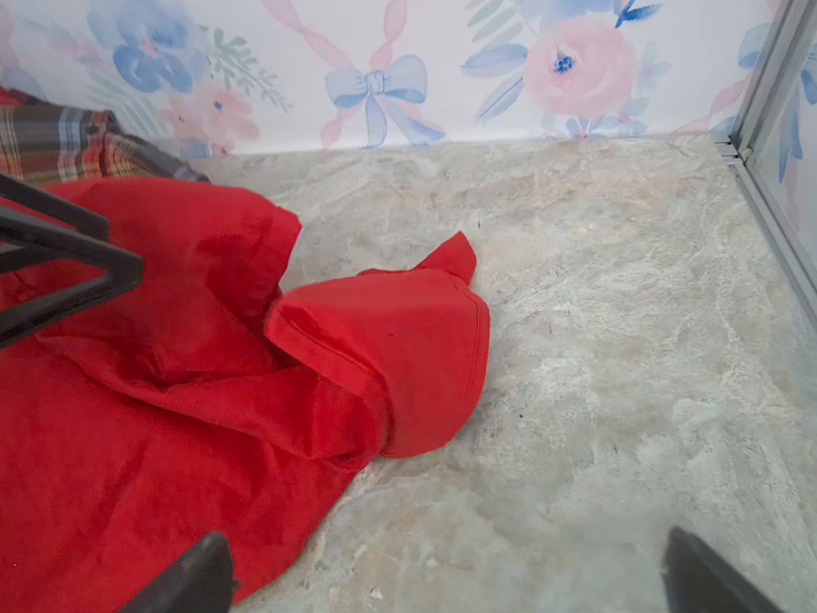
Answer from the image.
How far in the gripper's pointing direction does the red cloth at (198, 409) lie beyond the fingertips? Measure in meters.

0.199 m

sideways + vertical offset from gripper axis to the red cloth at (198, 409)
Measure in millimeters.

left by 177 mm; down by 129 mm

